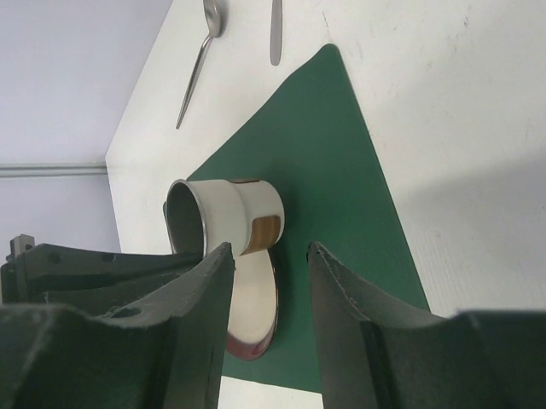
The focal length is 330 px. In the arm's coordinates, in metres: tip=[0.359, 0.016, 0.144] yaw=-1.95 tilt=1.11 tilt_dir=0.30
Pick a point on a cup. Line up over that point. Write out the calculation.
Cup: pixel (209, 213)
Spot straight below the gripper: (420, 221)
Error right in the image ≈ -0.109 m
Error up in the image ≈ 0.004 m
Image right, in the arm's axes = (cos(yaw), sin(yaw)) = (cos(-1.95), sin(-1.95)) = (-0.370, -0.929)
Image up, in the arm's axes = (-sin(yaw), cos(yaw)) = (0.929, -0.370)
Move = error right × image right + error up × image up = -0.109 × (-0.370, -0.929) + 0.004 × (0.929, -0.370) = (0.044, 0.100) m
New position = tip + move = (0.359, 0.016) + (0.044, 0.100) = (0.403, 0.116) m
Length of the move = √(0.044² + 0.100²) = 0.109 m
Lined up to begin with (within 0.02 m)? 0.109 ≥ 0.02, so no
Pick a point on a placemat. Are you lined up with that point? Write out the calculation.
Placemat: pixel (305, 144)
Spot straight below the gripper: (420, 221)
Error right in the image ≈ -0.114 m
Error up in the image ≈ 0.060 m
Image right, in the arm's axes = (cos(yaw), sin(yaw)) = (cos(-1.95), sin(-1.95)) = (-0.370, -0.929)
Image up, in the arm's axes = (-sin(yaw), cos(yaw)) = (0.929, -0.370)
Move = error right × image right + error up × image up = -0.114 × (-0.370, -0.929) + 0.060 × (0.929, -0.370) = (0.098, 0.084) m
New position = tip + move = (0.359, 0.016) + (0.098, 0.084) = (0.457, 0.100) m
Length of the move = √(0.098² + 0.084²) = 0.129 m
Lined up (within 0.02 m)? 0.129 ≥ 0.02, so no
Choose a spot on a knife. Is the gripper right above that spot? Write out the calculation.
Knife: pixel (275, 47)
Spot straight below the gripper: (420, 221)
Error right in the image ≈ -0.154 m
Error up in the image ≈ 0.158 m
Image right, in the arm's axes = (cos(yaw), sin(yaw)) = (cos(-1.95), sin(-1.95)) = (-0.370, -0.929)
Image up, in the arm's axes = (-sin(yaw), cos(yaw)) = (0.929, -0.370)
Move = error right × image right + error up × image up = -0.154 × (-0.370, -0.929) + 0.158 × (0.929, -0.370) = (0.204, 0.085) m
New position = tip + move = (0.359, 0.016) + (0.204, 0.085) = (0.563, 0.101) m
Length of the move = √(0.204² + 0.085²) = 0.221 m
Lined up (within 0.02 m)? 0.221 ≥ 0.02, so no
